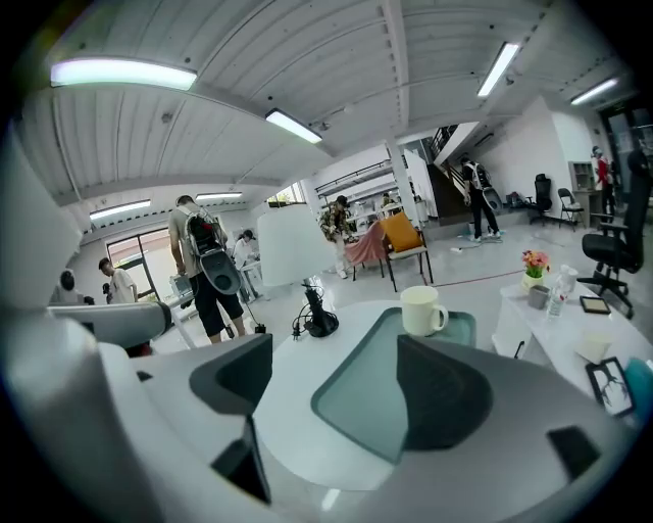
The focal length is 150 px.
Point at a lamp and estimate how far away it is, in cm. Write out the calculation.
Position in the image: (292, 245)
Opposite edges: (262, 275), (328, 268)
Size in the image = √((328 − 262)² + (275 − 268)²) = 66 px
Actual size ≈ 16.1 cm
Depth = focal length × actual size ÷ size in the image = 150 × 16.1 ÷ 66 = 36.6 cm
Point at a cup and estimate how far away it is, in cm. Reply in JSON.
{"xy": [420, 311], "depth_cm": 28.3}
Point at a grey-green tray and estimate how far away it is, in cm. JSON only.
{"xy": [360, 399], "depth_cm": 20.9}
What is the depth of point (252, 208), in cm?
477.8
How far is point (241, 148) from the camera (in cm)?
222.5
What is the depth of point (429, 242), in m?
3.248
